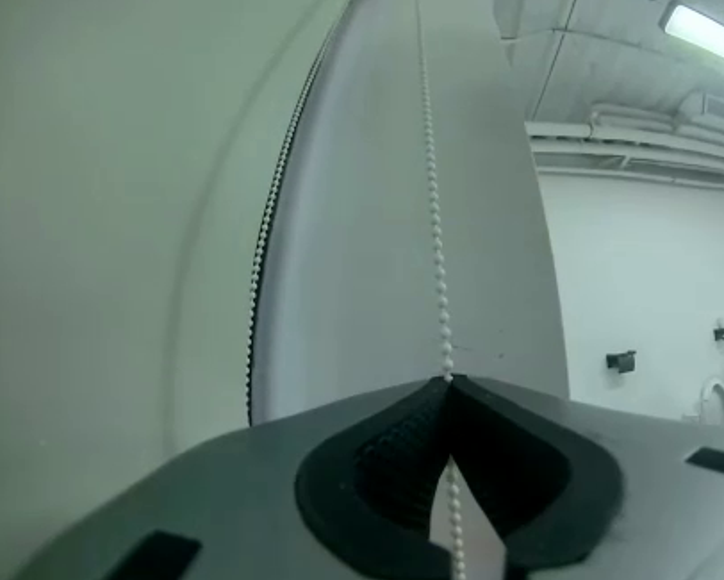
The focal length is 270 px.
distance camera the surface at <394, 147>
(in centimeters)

21

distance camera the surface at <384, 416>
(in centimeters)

8

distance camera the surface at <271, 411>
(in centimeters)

20

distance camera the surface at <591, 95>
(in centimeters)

109

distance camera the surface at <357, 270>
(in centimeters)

20

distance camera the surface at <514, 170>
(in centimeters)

18

